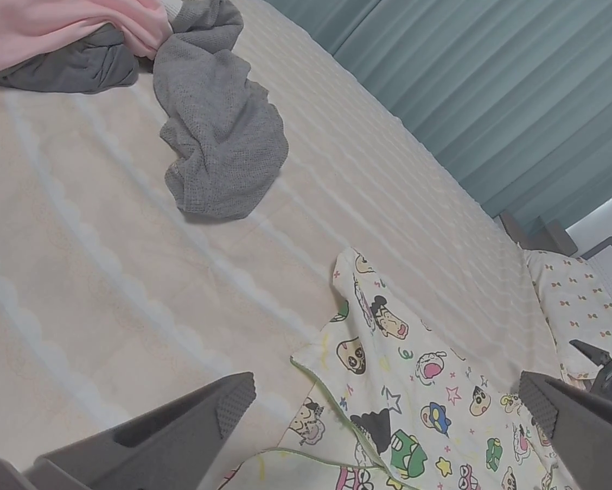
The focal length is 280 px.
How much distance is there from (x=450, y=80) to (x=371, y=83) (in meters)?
0.397

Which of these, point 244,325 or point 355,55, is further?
point 355,55

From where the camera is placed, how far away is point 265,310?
0.265 metres

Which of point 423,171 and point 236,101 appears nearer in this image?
point 236,101

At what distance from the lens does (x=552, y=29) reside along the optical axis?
753 millimetres

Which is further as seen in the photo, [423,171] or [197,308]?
[423,171]

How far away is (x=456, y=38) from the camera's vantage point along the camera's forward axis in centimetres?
98.7

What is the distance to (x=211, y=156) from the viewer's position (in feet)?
0.846

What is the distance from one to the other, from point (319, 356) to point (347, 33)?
57.76 inches

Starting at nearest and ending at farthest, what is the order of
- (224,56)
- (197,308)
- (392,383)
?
(197,308) → (392,383) → (224,56)

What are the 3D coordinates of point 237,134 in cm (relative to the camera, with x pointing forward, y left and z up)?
(31.0, 8.1, 12.2)

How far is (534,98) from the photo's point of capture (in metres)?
0.969

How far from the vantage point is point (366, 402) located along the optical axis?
234 millimetres

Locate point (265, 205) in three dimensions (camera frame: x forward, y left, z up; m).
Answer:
(0.346, 0.050, 0.047)

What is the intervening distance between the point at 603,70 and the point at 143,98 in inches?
70.17

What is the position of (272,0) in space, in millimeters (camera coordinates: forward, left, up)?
(1200, 254, 1241)

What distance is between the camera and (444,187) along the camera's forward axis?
2.882 feet

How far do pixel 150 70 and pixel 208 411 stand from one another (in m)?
0.449

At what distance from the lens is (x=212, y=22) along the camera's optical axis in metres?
0.372

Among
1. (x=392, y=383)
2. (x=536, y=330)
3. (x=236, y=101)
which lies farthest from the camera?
(x=536, y=330)

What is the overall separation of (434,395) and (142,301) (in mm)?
324

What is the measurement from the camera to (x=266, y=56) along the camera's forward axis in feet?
2.055

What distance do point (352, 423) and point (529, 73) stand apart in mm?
1561
